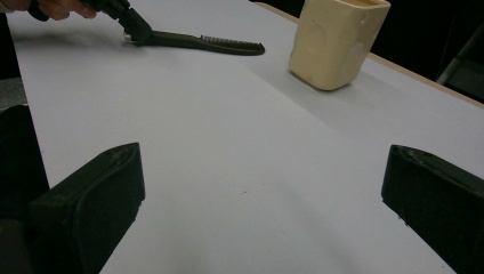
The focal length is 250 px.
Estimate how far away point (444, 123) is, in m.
0.310
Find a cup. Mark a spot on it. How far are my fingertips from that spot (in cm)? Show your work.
Where the fingertips would meet: pixel (261, 151), depth ~ 11.2 cm
Cup: pixel (340, 24), depth ~ 27.4 cm
Forward = object depth - fingertip depth = 27.4 - 11.2 = 16.2 cm
Right of the fingertips ~ 10.1 cm
Down from the fingertips ~ -13.1 cm
Straight-line distance = sqrt(forward**2 + right**2 + down**2) = sqrt(16.2**2 + 10.1**2 + (-13.1)**2) = 23.2 cm
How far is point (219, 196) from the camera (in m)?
0.189
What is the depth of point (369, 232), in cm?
18.2
